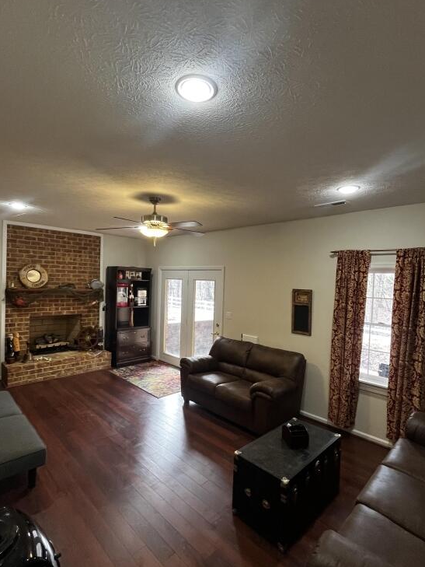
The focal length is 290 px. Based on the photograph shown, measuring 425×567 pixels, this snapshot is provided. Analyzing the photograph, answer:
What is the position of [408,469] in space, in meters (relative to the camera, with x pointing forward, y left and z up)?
(2.08, -1.42, -1.35)

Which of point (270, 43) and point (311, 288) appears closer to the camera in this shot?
point (270, 43)

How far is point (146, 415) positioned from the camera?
3.76 meters

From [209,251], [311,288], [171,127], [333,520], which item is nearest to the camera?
[171,127]

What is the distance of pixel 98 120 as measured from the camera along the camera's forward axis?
1669 mm

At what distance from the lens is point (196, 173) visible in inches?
96.6

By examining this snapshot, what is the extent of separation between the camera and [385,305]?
11.3ft

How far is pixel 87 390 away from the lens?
449 cm

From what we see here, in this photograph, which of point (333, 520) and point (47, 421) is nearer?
point (333, 520)

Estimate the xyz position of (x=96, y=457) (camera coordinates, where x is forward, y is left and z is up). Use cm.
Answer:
(284, 116, -174)

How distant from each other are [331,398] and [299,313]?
1.14 meters

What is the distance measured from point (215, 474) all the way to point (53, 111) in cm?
308

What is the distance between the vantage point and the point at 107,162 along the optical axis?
2252mm

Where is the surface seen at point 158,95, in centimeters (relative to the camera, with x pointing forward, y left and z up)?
(143, 27, 92)

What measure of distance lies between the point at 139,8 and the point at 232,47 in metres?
0.35

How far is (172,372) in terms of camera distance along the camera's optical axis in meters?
5.49

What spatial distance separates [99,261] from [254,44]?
17.7ft

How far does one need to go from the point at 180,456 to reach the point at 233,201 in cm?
277

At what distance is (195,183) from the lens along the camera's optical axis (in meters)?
2.70

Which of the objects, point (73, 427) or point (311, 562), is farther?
point (73, 427)

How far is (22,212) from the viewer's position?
4189mm

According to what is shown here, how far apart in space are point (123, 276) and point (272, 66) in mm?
5246

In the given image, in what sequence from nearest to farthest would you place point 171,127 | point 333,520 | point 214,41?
point 214,41
point 171,127
point 333,520
